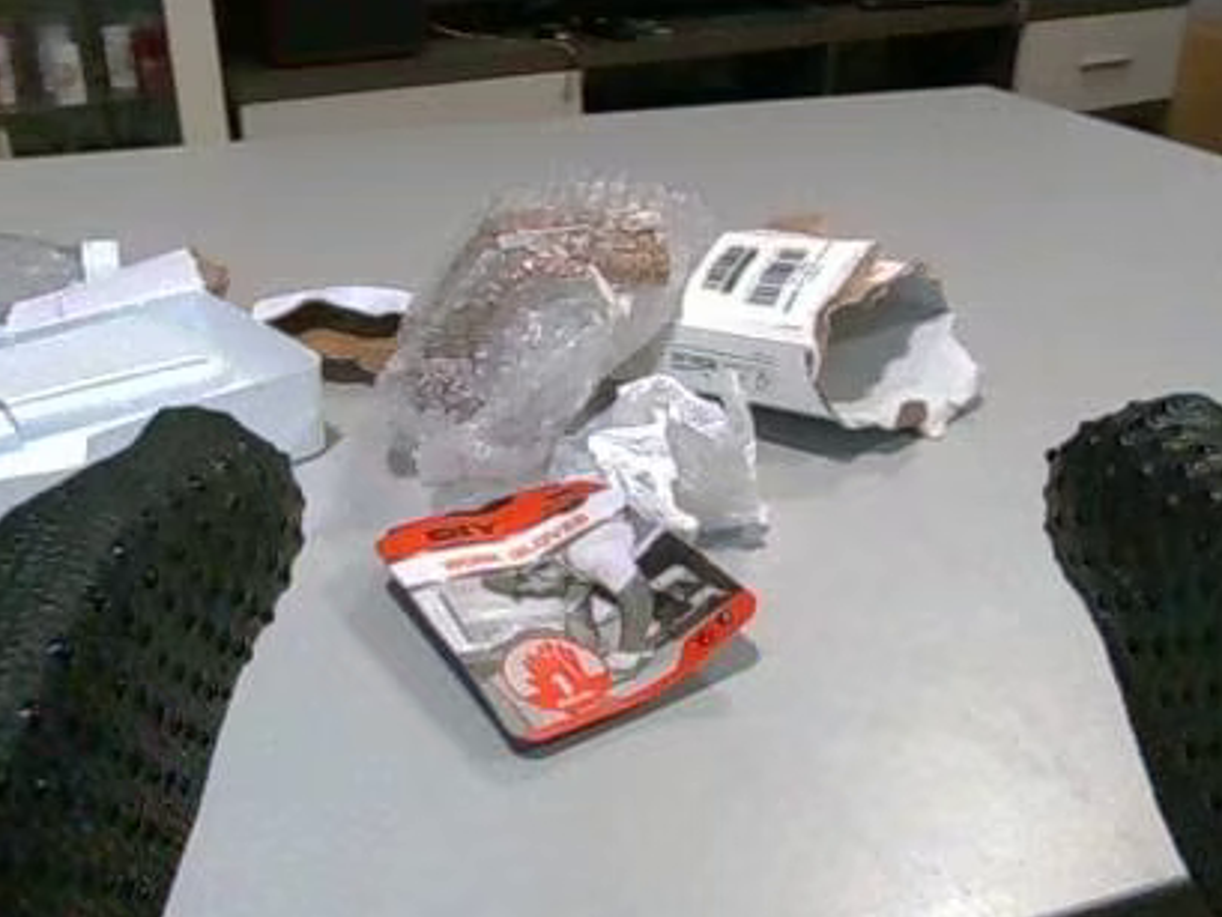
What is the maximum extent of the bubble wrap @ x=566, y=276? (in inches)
4.7
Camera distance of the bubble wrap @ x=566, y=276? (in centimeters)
37.2
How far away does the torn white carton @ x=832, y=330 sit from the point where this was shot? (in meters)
0.397
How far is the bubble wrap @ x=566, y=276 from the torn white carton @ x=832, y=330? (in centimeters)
9.1
